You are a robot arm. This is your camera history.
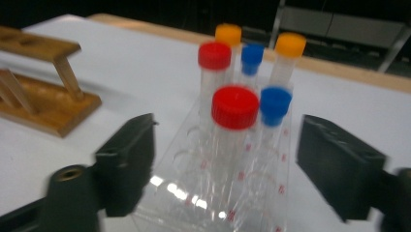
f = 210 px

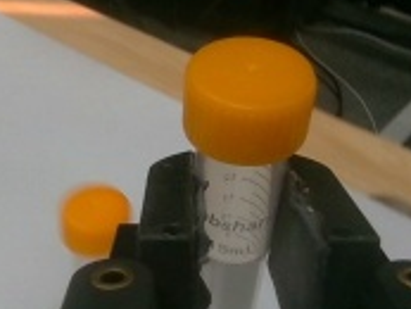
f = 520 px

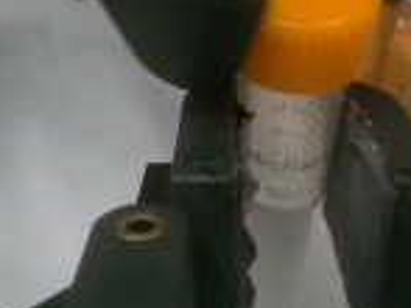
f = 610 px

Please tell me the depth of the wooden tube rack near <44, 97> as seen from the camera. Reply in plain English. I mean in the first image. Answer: The distance between the lens and the wooden tube rack near <44, 97> is 0.267 metres.
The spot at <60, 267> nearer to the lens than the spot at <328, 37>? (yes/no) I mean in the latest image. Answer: no
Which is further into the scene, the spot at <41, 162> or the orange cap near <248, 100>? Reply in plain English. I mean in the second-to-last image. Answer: Between the spot at <41, 162> and the orange cap near <248, 100>, the one lying at greater depth is the spot at <41, 162>.
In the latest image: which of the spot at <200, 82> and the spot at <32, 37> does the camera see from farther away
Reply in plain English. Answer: Comparing the spot at <200, 82> with the spot at <32, 37>, the object at greater depth is the spot at <32, 37>.
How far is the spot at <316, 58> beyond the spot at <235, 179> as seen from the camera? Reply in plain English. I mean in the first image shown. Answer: The camera's distance to the spot at <316, 58> is greater than its distance to the spot at <235, 179> by 1.591 metres.
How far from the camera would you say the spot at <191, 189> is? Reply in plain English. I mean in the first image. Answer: The depth of the spot at <191, 189> is 0.123 metres.
